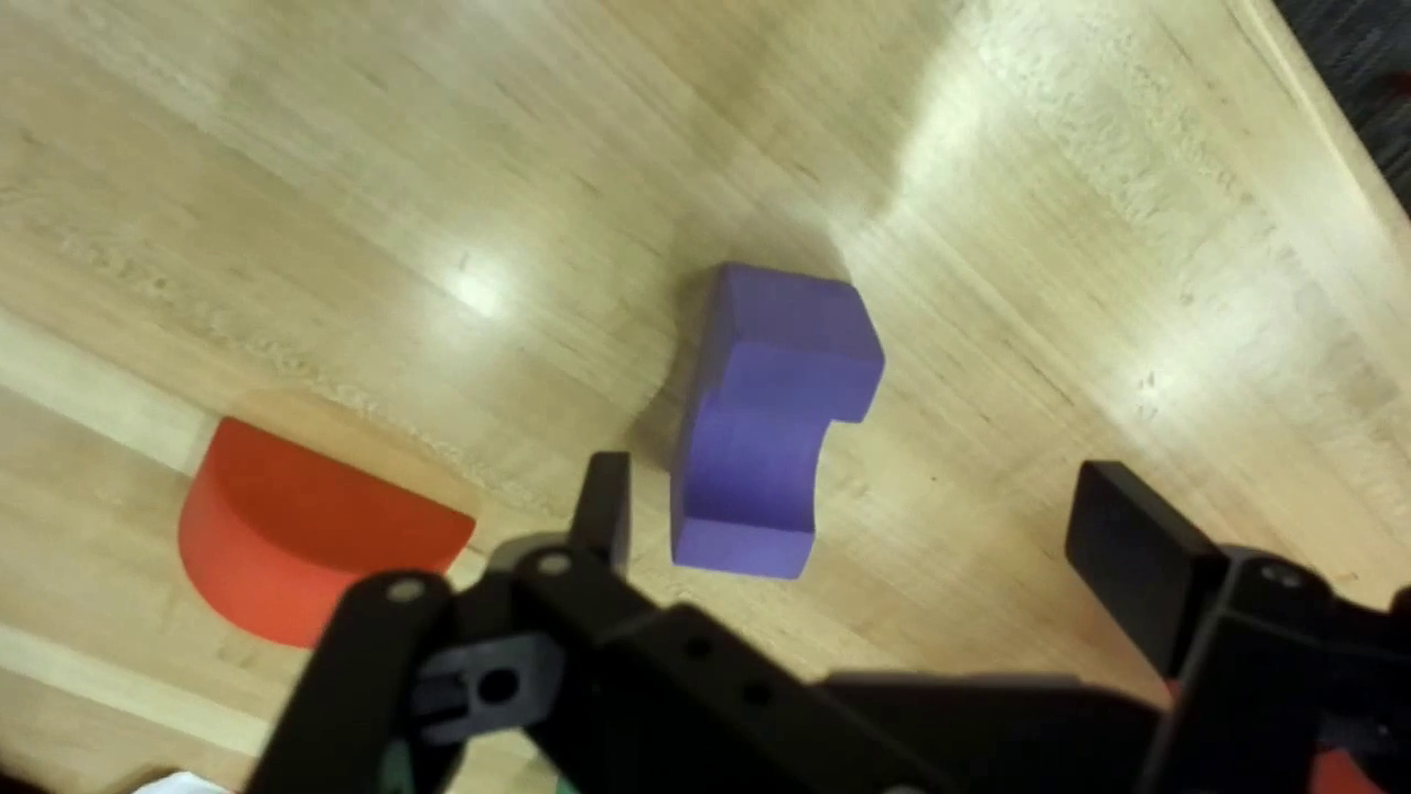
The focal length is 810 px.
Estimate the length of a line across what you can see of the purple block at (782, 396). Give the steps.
True span: about 8.0 cm
Endpoints: (740, 572), (811, 277)
Span in pixels = sqrt((811 - 740)^2 + (572 - 277)^2) = 303 px
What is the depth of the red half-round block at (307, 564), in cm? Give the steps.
True span: about 5.2 cm
Endpoints: (276, 640), (349, 467)
Span in pixels = sqrt((349 - 276)^2 + (640 - 467)^2) = 188 px
Distance from the camera = focal length * true span / span in pixels = 810 * 5.2 / 188 = 22.4 cm
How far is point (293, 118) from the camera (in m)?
0.188
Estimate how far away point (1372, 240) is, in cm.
21.8
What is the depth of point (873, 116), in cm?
19.3
